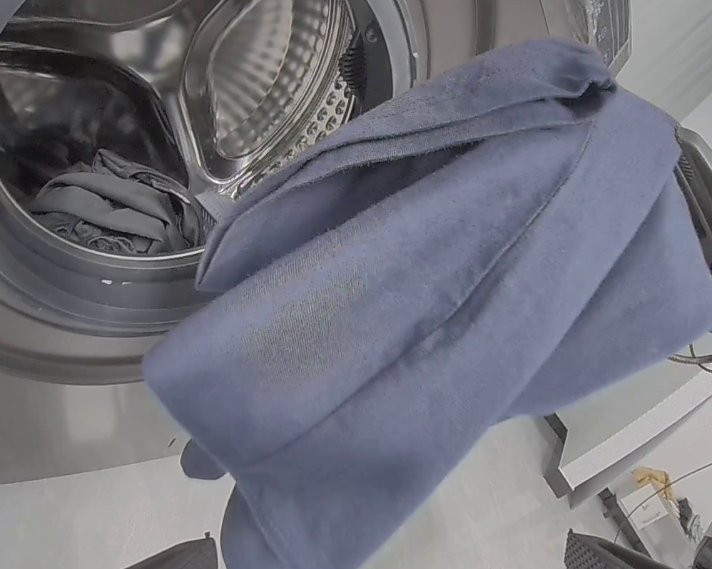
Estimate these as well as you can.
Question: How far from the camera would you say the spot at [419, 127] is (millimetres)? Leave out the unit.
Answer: 128

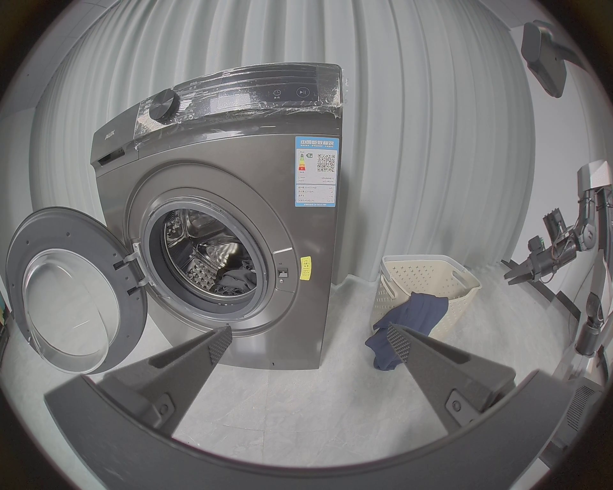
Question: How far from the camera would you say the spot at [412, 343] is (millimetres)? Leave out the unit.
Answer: 70

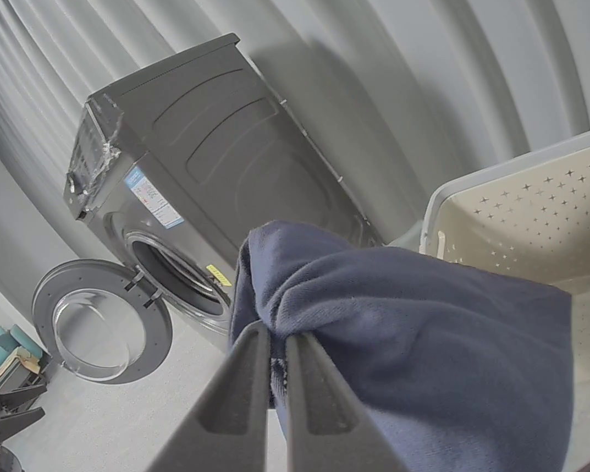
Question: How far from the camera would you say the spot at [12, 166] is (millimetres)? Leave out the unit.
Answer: 2636

